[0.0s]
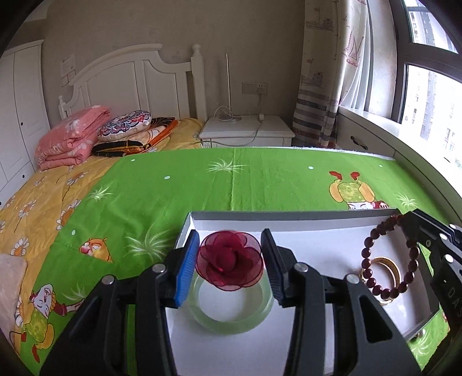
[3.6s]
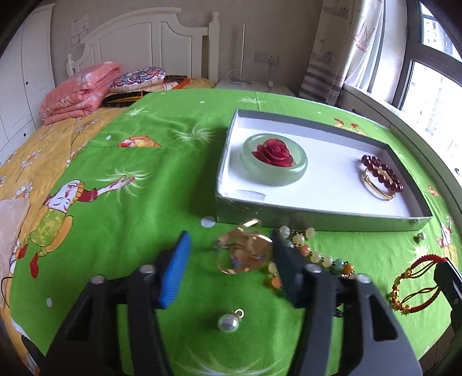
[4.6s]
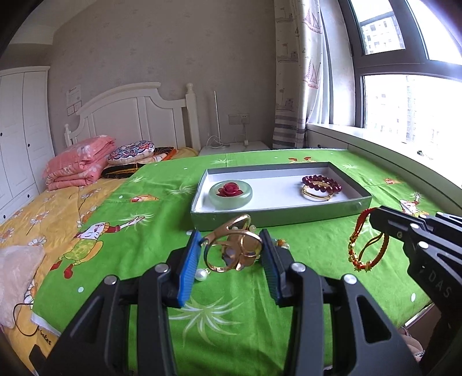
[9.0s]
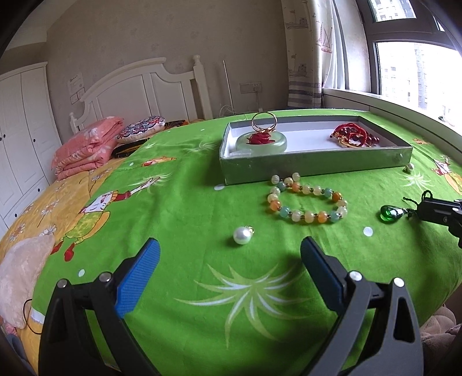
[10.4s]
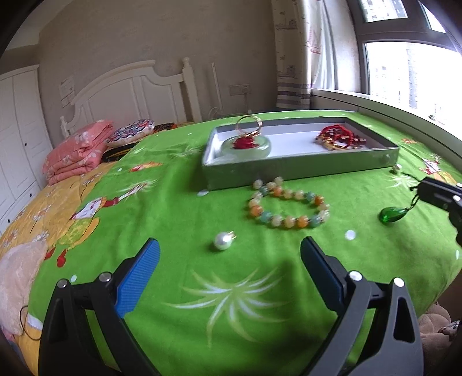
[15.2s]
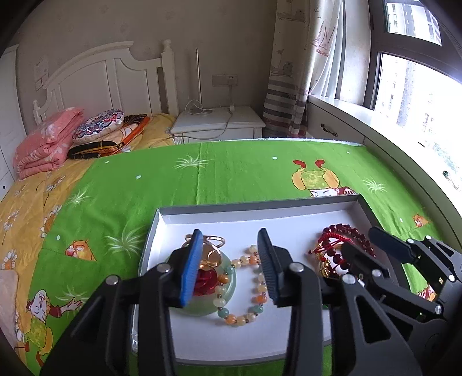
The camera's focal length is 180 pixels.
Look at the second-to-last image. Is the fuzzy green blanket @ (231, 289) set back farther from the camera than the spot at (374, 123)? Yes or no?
No.
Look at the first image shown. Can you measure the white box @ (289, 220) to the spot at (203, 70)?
Around 121.3 centimetres, point to point.
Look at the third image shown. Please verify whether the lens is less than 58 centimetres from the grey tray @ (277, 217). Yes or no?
Yes.
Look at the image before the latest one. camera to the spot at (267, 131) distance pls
Around 33.3 centimetres.
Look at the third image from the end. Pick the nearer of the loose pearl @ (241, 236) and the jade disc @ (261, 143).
Going with the loose pearl.
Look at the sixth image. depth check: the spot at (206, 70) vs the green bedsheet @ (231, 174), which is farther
The spot at (206, 70) is further away.
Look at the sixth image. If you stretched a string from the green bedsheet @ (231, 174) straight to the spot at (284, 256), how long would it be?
Just about 24.3 centimetres.
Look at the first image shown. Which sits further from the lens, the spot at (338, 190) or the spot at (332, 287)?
The spot at (338, 190) is more distant.
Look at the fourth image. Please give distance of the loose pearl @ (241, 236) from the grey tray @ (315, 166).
approx 12.0 centimetres
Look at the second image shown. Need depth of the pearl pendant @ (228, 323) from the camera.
It's roughly 8.8 centimetres from the lens.
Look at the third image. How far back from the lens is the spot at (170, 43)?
I'd estimate 109.1 centimetres.
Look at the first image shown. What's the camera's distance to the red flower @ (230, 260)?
9.6 centimetres.
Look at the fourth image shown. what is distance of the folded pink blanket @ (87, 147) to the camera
Estimated at 96.8 centimetres.
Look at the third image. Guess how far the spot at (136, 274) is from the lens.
The depth is 17.8 centimetres.
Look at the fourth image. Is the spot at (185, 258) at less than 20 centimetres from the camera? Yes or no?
Yes.
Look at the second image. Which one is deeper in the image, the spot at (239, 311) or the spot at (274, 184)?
The spot at (274, 184) is deeper.
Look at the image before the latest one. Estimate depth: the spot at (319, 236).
Depth: 13.1 centimetres.
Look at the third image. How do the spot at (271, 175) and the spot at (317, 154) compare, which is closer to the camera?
The spot at (271, 175), I think.
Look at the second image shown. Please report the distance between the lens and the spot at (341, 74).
62.2 centimetres from the camera.
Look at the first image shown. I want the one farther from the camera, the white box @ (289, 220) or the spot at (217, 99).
I'd go with the spot at (217, 99).
